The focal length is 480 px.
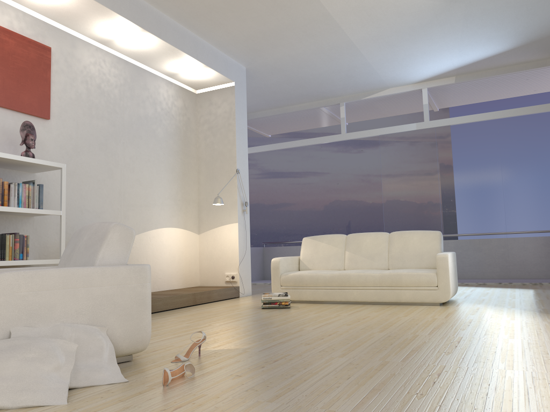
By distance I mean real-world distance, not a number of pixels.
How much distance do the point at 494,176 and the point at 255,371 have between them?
21.9 ft

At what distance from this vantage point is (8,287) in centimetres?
235

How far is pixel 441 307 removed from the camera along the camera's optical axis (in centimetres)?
500

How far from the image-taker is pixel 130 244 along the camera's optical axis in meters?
2.96

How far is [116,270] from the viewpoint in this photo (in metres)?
2.74

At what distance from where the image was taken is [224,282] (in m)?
7.05

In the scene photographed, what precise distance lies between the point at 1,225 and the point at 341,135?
6205 millimetres

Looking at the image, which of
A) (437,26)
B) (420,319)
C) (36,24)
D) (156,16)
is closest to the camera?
(420,319)

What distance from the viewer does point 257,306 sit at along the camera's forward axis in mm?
5656

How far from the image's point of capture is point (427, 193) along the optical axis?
27.4 ft

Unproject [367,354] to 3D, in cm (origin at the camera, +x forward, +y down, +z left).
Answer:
(286, 89, -55)

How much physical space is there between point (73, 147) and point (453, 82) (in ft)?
20.6

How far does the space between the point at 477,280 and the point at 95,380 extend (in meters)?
6.98

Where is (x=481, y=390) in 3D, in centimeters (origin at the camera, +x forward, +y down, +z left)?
(206, 80, -89)

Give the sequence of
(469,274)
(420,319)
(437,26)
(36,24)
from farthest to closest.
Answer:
1. (469,274)
2. (437,26)
3. (36,24)
4. (420,319)

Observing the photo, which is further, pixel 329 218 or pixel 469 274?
pixel 329 218

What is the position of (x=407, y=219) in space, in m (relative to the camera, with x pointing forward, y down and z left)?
(8.47, 0.23, -2.36)

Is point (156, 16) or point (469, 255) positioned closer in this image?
point (156, 16)

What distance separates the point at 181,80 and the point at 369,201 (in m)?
8.65

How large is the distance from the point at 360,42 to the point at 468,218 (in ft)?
11.4

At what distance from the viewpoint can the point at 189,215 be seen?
282 inches

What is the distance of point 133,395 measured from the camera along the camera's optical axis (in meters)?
2.15

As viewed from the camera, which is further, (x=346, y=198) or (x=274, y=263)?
(x=346, y=198)
